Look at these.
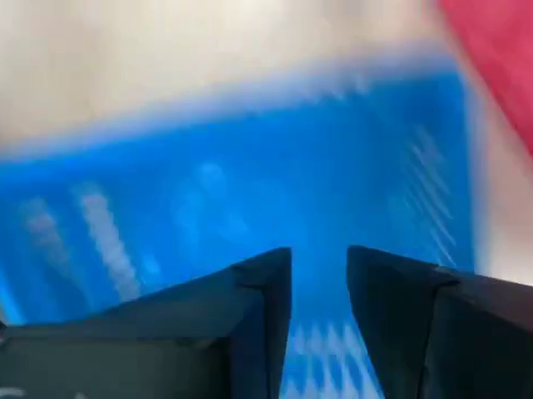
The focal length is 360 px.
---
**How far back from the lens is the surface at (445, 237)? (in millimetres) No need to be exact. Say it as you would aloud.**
one hundred fifty-four millimetres

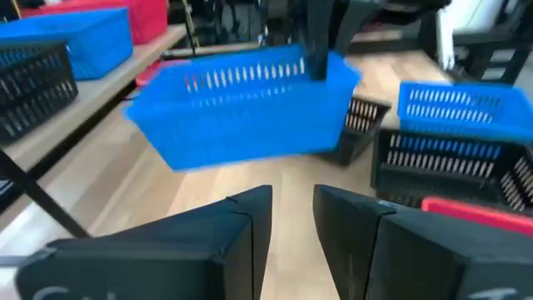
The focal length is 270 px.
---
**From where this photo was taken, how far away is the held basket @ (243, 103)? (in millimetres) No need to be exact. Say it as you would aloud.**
one hundred sixty millimetres

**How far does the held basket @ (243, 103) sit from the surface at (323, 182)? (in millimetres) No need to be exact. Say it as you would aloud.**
two hundred fifty-one millimetres

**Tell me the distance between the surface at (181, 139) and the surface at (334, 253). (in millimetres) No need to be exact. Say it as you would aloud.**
one hundred twenty-four millimetres

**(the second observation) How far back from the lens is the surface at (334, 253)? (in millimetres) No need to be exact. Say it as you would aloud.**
eighty-six millimetres

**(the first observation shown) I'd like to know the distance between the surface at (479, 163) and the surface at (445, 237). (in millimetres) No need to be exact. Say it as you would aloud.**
thirty-five millimetres

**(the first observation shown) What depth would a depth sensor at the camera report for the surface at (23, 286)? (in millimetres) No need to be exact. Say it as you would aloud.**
two hundred ten millimetres

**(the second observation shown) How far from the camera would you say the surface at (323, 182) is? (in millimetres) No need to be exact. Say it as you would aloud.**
three hundred eighty-two millimetres

